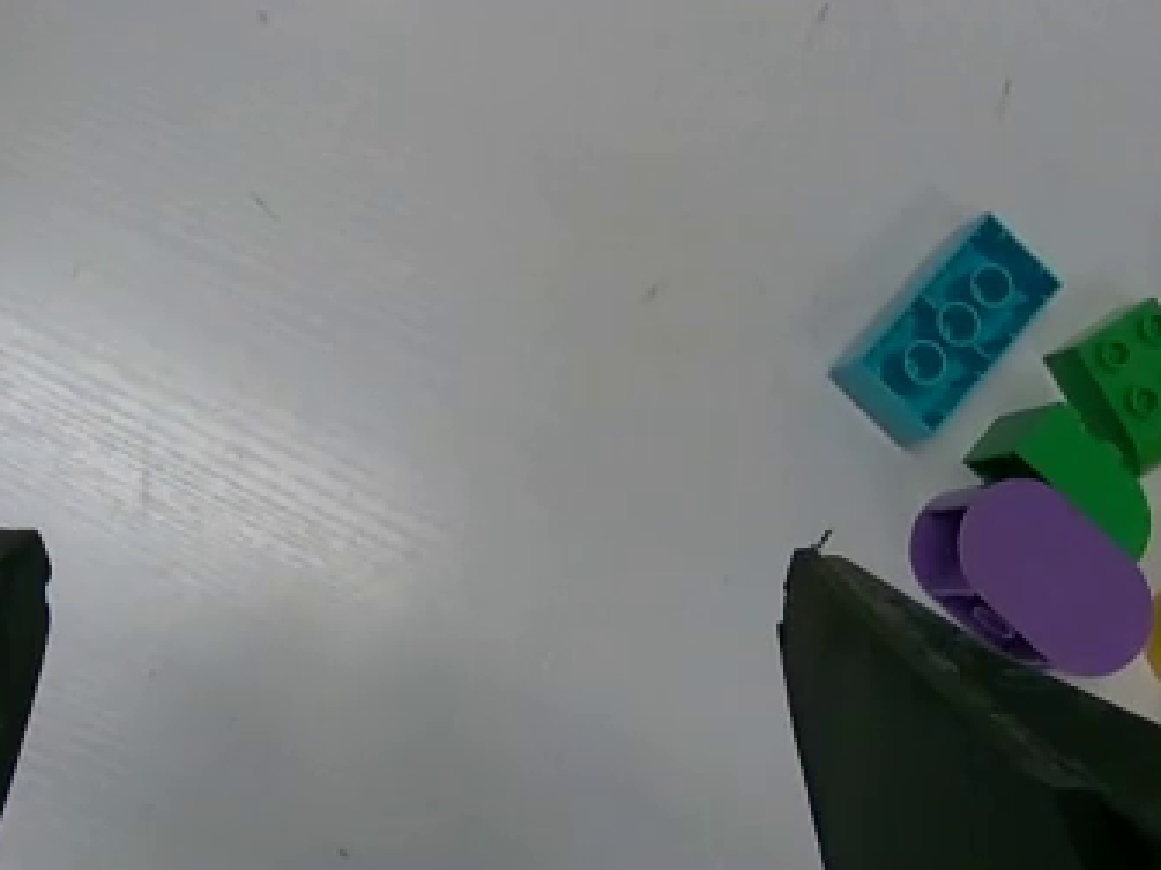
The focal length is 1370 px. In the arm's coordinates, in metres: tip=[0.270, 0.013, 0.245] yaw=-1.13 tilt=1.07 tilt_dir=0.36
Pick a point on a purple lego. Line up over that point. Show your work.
Purple lego: at (1020, 566)
Where the gripper would land: (310, 627)
Error right in the picture ≈ 0.192 m
Error up in the picture ≈ 0.018 m
Picture right, in the arm's axes = (cos(yaw), sin(yaw)) = (cos(-1.13), sin(-1.13)) = (0.427, -0.904)
Picture up, in the arm's axes = (-sin(yaw), cos(yaw)) = (0.904, 0.427)
Move = error right · picture right + error up · picture up = 0.192 · (0.427, -0.904) + 0.018 · (0.904, 0.427) = (0.098, -0.166) m
Target = tip + move = (0.270, 0.013) + (0.098, -0.166) = (0.368, -0.153) m
Length of the move = √(0.098² + (-0.166)²) = 0.193 m
Lined up already (within 0.02 m)? 0.193 ≥ 0.02, so no
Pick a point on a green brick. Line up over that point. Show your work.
Green brick: at (1128, 372)
Where the gripper would land: (310, 627)
Error right in the picture ≈ 0.236 m
Error up in the picture ≈ 0.077 m
Picture right, in the arm's axes = (cos(yaw), sin(yaw)) = (cos(-1.13), sin(-1.13)) = (0.427, -0.904)
Picture up, in the arm's axes = (-sin(yaw), cos(yaw)) = (0.904, 0.427)
Move = error right · picture right + error up · picture up = 0.236 · (0.427, -0.904) + 0.077 · (0.904, 0.427) = (0.170, -0.180) m
Target = tip + move = (0.270, 0.013) + (0.170, -0.180) = (0.440, -0.167) m
Length of the move = √(0.170² + (-0.180)²) = 0.248 m
Lined up already (within 0.02 m)? 0.248 ≥ 0.02, so no
